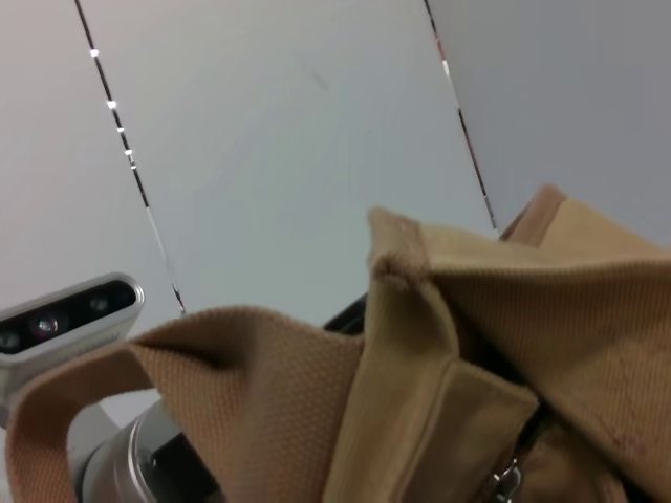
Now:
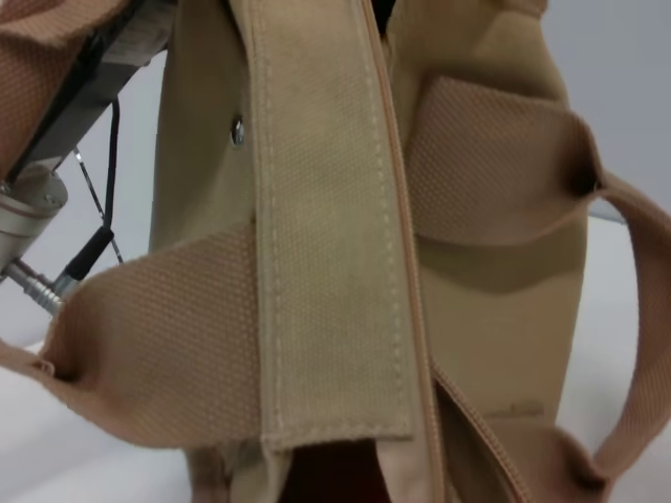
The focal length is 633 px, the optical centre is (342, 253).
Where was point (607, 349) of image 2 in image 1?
out of view
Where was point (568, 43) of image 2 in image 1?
[644, 229]
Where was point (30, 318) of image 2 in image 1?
out of view
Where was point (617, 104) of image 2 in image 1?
out of view
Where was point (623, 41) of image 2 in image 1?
out of view
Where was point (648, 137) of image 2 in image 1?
out of view
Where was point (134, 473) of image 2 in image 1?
out of view
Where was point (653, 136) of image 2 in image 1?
out of view
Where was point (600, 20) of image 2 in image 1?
out of view
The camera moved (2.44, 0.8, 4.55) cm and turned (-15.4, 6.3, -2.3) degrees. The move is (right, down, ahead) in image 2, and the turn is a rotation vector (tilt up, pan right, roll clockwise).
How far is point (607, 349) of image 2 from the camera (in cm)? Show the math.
Match in image 1: out of view, so can't triangulate
Depth by eye: about 50.9 cm
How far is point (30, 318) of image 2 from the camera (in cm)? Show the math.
Match in image 1: out of view, so can't triangulate
Depth by eye: about 67.9 cm
